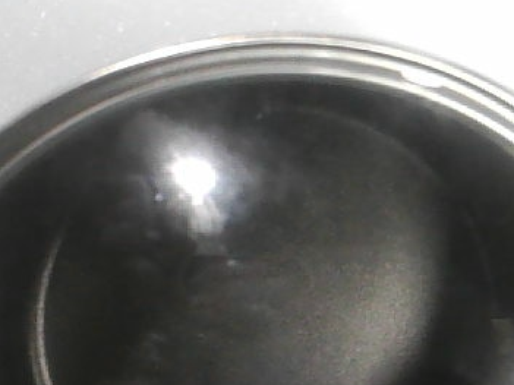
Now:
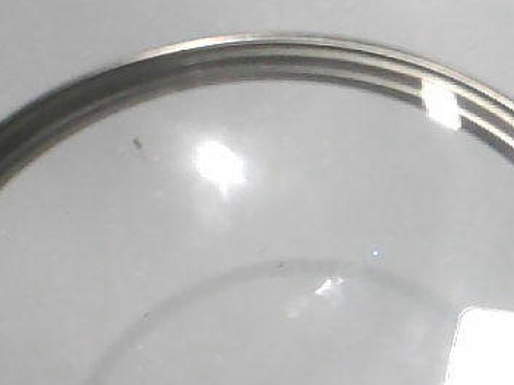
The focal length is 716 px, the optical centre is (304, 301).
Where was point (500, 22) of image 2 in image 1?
out of view
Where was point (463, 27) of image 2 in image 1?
out of view
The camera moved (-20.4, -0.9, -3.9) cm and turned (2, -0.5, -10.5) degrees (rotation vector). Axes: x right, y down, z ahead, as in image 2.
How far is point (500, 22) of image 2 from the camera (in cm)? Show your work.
Match in image 1: out of view, so can't triangulate
Depth by eye ≈ 23.3 cm
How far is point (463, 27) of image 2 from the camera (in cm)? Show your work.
Match in image 1: out of view, so can't triangulate
Depth by eye ≈ 23.3 cm
